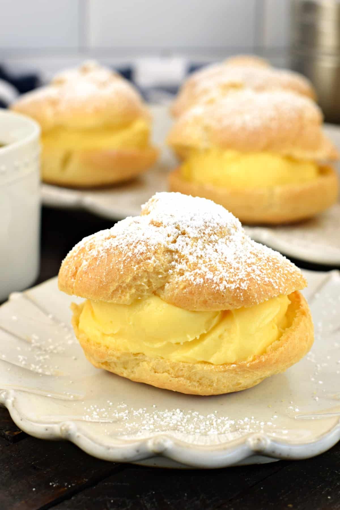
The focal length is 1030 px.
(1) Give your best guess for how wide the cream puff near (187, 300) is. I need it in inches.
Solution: 3.7
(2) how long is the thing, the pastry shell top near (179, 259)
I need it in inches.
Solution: 3.3
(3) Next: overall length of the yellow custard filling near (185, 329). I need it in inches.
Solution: 2.9
